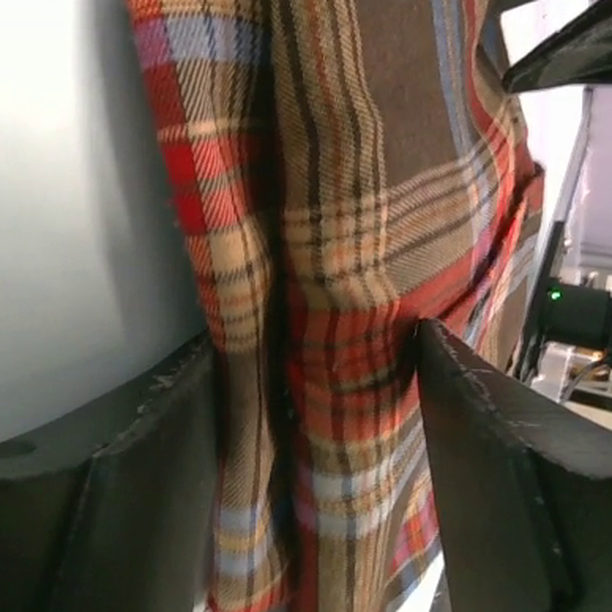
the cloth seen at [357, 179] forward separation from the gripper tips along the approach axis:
1.0 centimeters
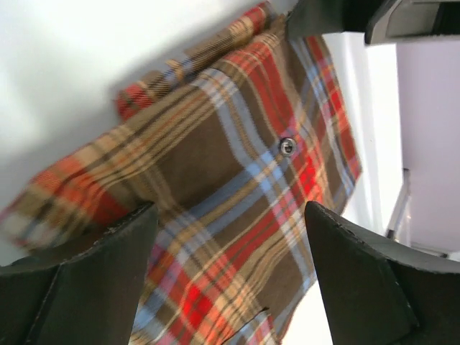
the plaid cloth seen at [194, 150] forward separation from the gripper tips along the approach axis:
2.4 centimeters
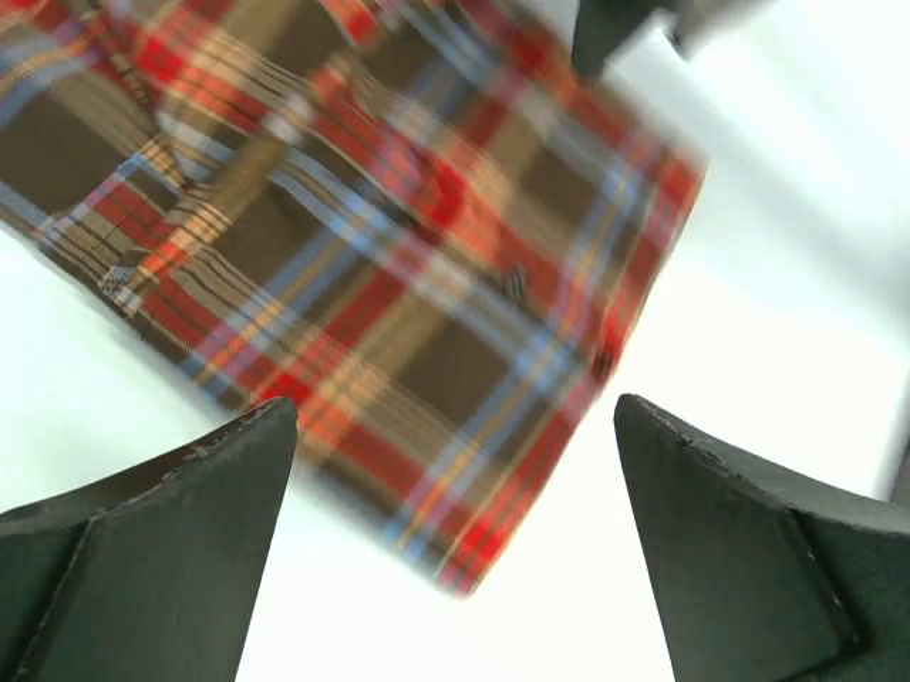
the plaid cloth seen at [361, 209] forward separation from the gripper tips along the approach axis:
13.8 centimeters
